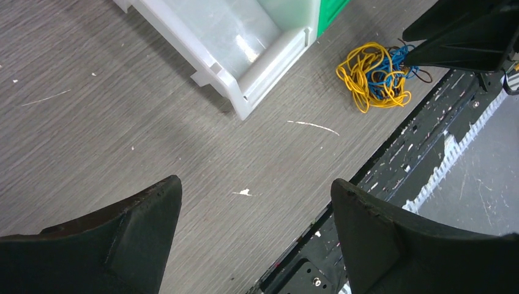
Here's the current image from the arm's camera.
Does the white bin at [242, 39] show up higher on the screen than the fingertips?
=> Yes.
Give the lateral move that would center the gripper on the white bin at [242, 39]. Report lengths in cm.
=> Left 1.5 cm.
